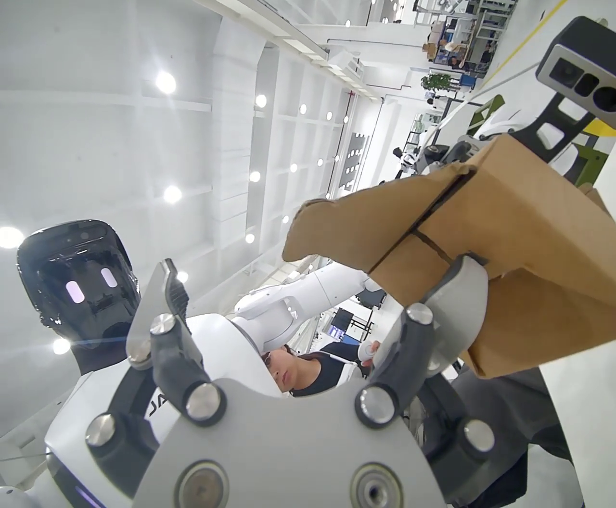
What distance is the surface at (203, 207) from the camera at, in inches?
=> 180.7
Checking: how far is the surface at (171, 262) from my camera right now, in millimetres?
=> 111
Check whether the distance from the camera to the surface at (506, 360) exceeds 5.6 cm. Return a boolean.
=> true
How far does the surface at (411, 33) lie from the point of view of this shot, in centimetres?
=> 404.9
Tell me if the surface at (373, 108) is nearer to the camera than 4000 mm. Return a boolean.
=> false
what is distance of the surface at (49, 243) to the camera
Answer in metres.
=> 0.342
